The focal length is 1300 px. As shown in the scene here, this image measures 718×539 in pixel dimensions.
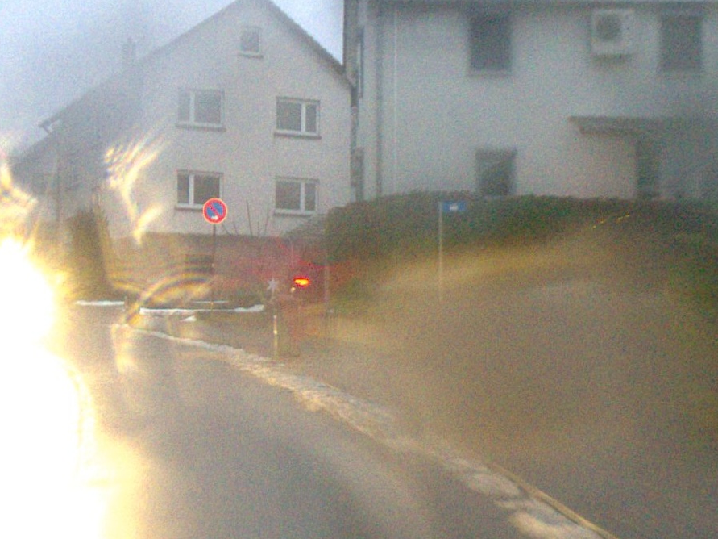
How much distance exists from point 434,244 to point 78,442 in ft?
35.7

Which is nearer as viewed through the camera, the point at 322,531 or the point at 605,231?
the point at 322,531

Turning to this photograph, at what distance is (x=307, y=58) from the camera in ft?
168

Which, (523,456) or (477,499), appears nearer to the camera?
(477,499)

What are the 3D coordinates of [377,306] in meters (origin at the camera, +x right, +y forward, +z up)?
(0.32, 23.11, -0.62)

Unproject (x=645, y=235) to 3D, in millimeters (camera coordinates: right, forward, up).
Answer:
(4632, 21355, 526)

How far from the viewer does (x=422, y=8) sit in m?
26.6

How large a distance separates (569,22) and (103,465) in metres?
19.1

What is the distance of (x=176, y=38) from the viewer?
161 feet

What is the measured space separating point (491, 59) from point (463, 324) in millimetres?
7312

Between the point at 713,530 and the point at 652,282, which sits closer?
the point at 713,530

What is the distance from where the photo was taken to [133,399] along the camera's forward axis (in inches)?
587

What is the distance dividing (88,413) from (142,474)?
169 inches

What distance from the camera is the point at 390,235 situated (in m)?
22.0

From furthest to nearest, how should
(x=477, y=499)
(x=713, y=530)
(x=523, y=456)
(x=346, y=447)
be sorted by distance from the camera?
(x=346, y=447), (x=523, y=456), (x=477, y=499), (x=713, y=530)

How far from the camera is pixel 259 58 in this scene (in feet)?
164

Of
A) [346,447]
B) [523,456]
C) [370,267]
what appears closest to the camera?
[523,456]

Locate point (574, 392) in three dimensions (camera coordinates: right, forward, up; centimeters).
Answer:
(228, 1395, -124)

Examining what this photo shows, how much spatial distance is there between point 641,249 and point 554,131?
5.82 metres

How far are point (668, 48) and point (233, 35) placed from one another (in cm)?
2580

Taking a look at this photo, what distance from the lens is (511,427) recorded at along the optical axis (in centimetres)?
1194

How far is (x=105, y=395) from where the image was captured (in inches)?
599

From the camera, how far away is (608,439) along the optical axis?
10.9 meters
